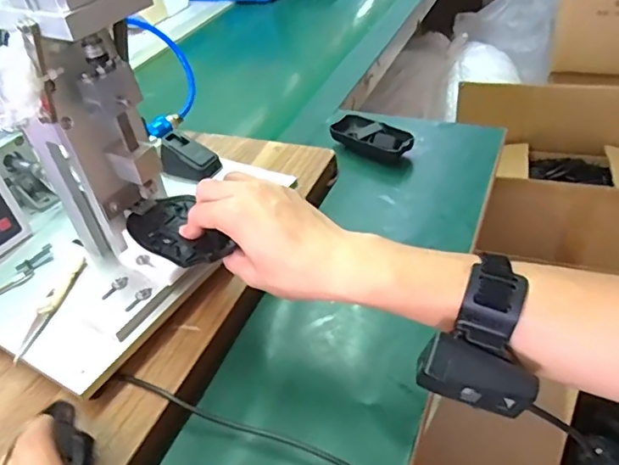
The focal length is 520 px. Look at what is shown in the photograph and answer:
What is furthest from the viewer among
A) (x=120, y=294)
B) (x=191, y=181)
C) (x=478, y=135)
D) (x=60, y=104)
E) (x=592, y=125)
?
(x=592, y=125)

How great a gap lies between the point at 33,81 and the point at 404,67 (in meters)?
1.17

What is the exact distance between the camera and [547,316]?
0.33 metres

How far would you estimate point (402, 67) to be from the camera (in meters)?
1.39

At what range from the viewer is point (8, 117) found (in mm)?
373

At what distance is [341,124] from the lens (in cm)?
70.9

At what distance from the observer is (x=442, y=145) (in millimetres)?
686

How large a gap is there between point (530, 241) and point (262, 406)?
674 mm

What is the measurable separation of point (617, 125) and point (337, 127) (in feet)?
2.74

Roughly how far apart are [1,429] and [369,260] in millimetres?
312

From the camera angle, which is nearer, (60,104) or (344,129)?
(60,104)

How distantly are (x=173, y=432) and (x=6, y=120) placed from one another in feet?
0.84

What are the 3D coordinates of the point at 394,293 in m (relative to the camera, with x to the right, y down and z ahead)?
(0.057, 0.041, 0.351)

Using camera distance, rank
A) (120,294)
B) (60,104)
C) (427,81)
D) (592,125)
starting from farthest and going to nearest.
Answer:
(427,81) > (592,125) > (120,294) > (60,104)

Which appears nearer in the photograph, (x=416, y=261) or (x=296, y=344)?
(x=416, y=261)

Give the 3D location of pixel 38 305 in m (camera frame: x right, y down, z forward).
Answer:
(-0.237, 0.064, 0.458)

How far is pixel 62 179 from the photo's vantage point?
455 mm

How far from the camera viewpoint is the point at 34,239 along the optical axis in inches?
21.67

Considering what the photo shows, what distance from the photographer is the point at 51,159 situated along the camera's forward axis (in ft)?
1.45

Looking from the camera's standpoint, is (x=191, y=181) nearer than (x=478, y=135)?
Yes

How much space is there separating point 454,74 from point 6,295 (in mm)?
1210

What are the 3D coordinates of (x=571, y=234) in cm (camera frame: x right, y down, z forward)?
(46.0, 0.4, 91.8)

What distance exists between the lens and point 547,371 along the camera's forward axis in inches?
13.26
